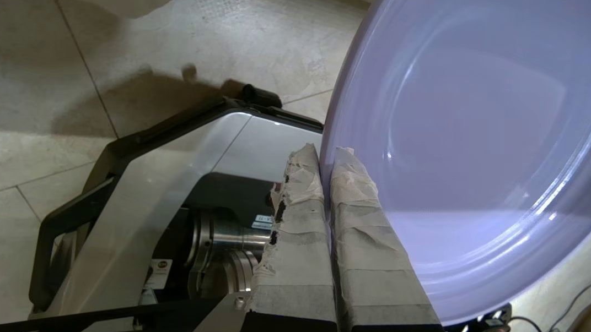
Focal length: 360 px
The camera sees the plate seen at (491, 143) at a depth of 17.9 centimeters.
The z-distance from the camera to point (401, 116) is 15.4 centimeters.
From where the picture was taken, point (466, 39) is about 14.9 centimeters away.
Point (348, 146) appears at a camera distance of 14.4 centimeters.
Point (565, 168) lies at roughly 19.5 centimeters from the camera.
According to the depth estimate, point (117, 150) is 47.5 centimeters from the camera.
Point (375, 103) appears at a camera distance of 14.4 centimeters.
